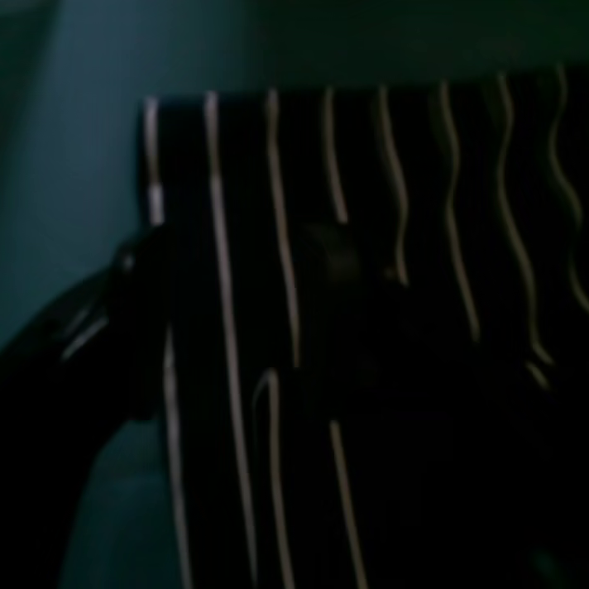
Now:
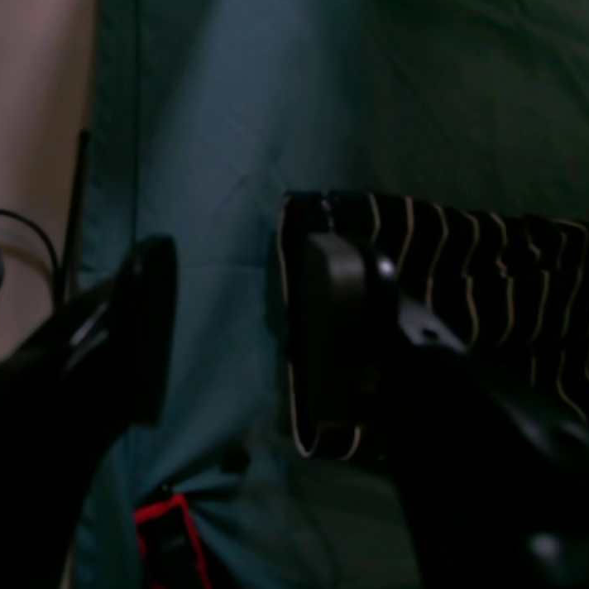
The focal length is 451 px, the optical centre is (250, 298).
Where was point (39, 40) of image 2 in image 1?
out of view
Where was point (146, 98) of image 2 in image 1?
out of view
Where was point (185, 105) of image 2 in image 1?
out of view
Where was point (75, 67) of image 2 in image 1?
out of view
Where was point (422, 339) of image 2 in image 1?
on the gripper
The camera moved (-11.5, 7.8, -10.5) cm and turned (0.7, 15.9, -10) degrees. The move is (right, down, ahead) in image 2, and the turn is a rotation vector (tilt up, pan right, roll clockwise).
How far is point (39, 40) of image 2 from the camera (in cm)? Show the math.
Same point in image 1: out of view, so can't triangulate
Estimated depth ≈ 23.1 cm
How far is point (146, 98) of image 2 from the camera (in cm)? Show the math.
Same point in image 1: out of view, so can't triangulate
Estimated depth ≈ 24.6 cm
